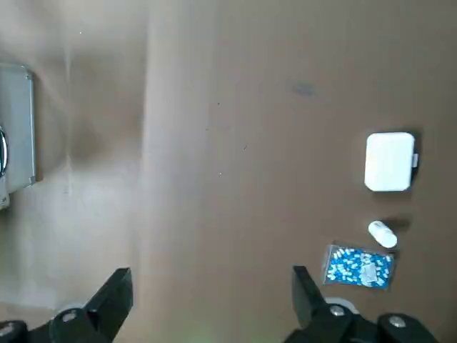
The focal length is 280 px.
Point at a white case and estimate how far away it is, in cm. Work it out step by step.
Pixel: (390, 161)
Opposite edges: (392, 131), (392, 191)
Size in pixels = 191 - 131 = 60 px
Real size ≈ 11.4 cm
Depth = focal length * real size / size in pixels = 280 * 11.4 / 60 = 53.2 cm
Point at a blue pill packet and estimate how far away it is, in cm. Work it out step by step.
Pixel: (358, 266)
Opposite edges: (324, 263), (393, 269)
Size in pixels = sqrt((393 - 324)^2 + (269 - 263)^2) = 69 px
Real size ≈ 14.4 cm
Depth = focal length * real size / size in pixels = 280 * 14.4 / 69 = 58.4 cm
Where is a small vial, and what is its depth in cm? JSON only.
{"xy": [382, 233], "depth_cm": 53.5}
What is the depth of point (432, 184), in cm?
54.1
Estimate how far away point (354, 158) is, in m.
0.543
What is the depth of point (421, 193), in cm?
54.7
